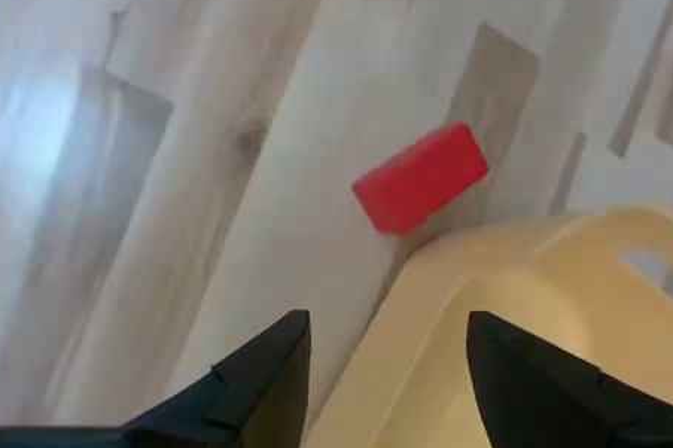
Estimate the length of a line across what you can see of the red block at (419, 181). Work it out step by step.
Actual size ≈ 6.5 cm
Opposite edges: (368, 215), (476, 145)
Apparent size = √((476 - 368)² + (215 - 145)²) = 129 px
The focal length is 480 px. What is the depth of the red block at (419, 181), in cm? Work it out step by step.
Distance = focal length × actual size / apparent size = 480 × 6.5 / 129 = 24.2 cm
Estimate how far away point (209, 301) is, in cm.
23.6
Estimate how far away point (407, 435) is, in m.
0.283
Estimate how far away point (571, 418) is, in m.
0.066
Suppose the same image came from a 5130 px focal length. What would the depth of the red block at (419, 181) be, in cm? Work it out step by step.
Distance = focal length × actual size / apparent size = 5130 × 6.5 / 129 = 258.5 cm
